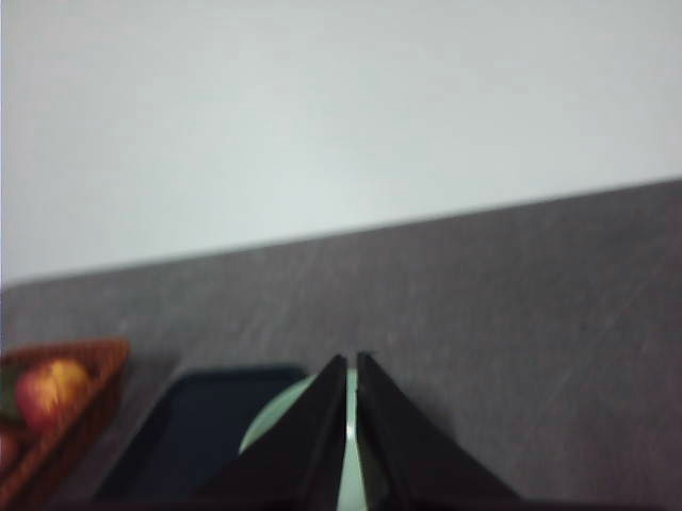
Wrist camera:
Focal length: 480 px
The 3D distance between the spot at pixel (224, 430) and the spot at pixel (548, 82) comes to 56.9 cm.
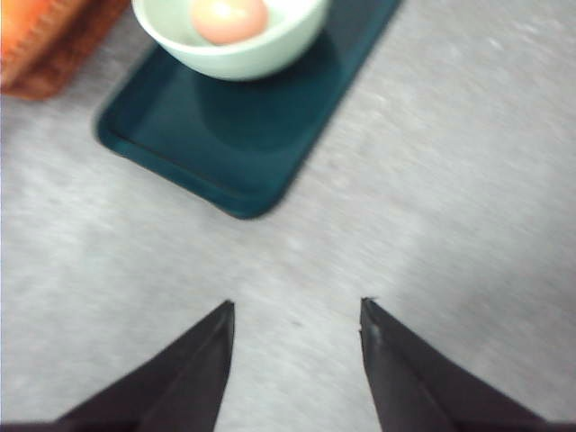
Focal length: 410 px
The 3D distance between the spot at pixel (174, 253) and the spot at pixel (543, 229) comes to 22.6 cm.
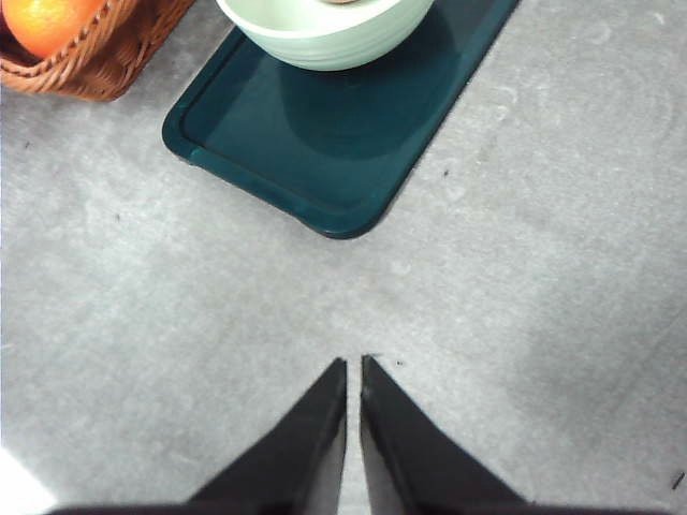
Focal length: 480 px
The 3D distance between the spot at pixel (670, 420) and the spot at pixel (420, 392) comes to 10.4 cm.
